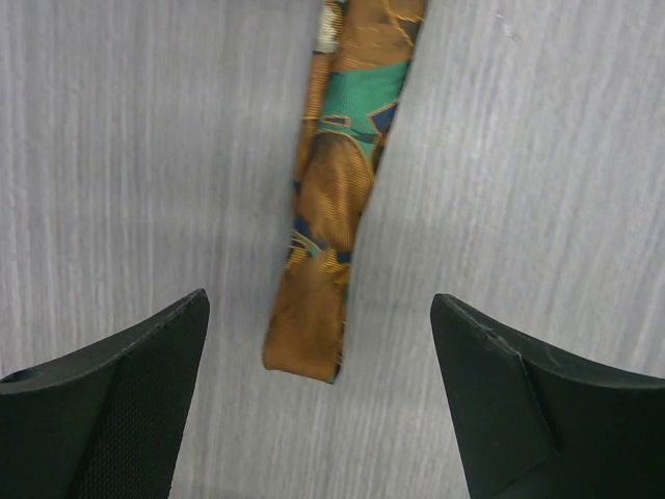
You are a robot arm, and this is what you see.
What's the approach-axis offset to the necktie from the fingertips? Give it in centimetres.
Estimated 7.7 centimeters.

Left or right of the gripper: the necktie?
Confirmed: right.

